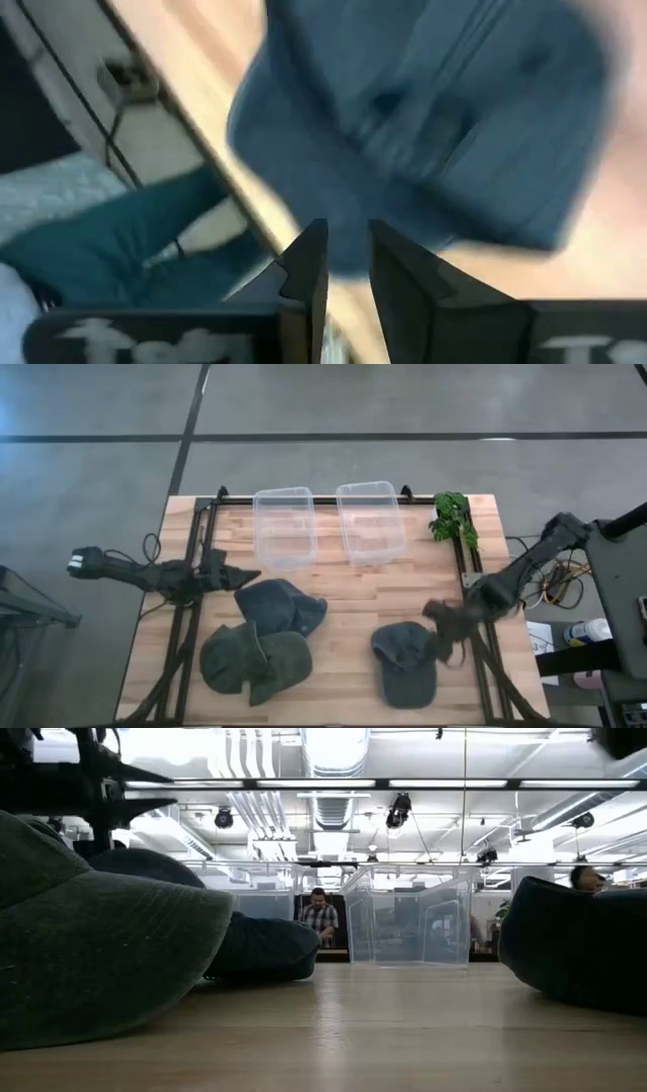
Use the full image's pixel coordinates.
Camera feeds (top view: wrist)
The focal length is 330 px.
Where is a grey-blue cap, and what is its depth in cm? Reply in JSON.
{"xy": [425, 120], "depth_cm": 21.1}
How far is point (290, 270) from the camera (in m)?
0.070
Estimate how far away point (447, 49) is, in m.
0.190
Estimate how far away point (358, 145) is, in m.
0.244
